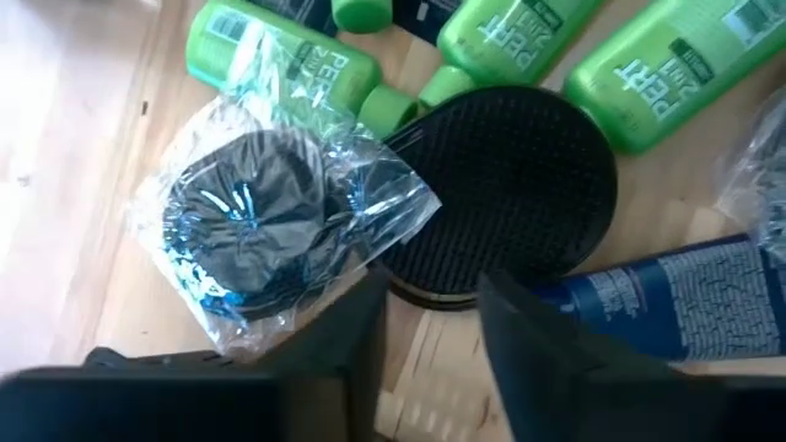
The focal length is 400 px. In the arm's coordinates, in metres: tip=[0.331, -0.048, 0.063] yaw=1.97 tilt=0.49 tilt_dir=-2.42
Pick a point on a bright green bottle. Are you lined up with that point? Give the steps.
Bright green bottle: at (332, 74)
Spot straight below the gripper: (442, 287)
Offset right in the image ≈ -0.041 m
Offset up in the image ≈ 0.082 m
Image right, in the arm's axes = (cos(yaw), sin(yaw)) = (cos(1.97), sin(1.97)) = (-0.389, 0.921)
Image up, in the arm's axes = (-sin(yaw), cos(yaw)) = (-0.921, -0.389)
Move = offset right * image right + offset up * image up = -0.041 * (-0.389, 0.921) + 0.082 * (-0.921, -0.389) = (-0.060, -0.070) m
Goal = tip + move = (0.331, -0.048) + (-0.060, -0.070) = (0.271, -0.118) m
Length of the move = sqrt((-0.060)^2 + (-0.070)^2) = 0.092 m
Lined up (within 0.02 m)? 0.092 >= 0.02, so no
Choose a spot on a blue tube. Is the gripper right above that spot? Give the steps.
Blue tube: at (689, 302)
Spot straight below the gripper: (442, 287)
Offset right in the image ≈ 0.086 m
Offset up in the image ≈ -0.006 m
Image right, in the arm's axes = (cos(yaw), sin(yaw)) = (cos(1.97), sin(1.97)) = (-0.389, 0.921)
Image up, in the arm's axes = (-sin(yaw), cos(yaw)) = (-0.921, -0.389)
Move = offset right * image right + offset up * image up = 0.086 * (-0.389, 0.921) + (-0.006) * (-0.921, -0.389) = (-0.028, 0.082) m
Goal = tip + move = (0.331, -0.048) + (-0.028, 0.082) = (0.303, 0.034) m
Length of the move = sqrt((-0.028)^2 + 0.082^2) = 0.087 m
Lined up (within 0.02 m)? 0.087 >= 0.02, so no
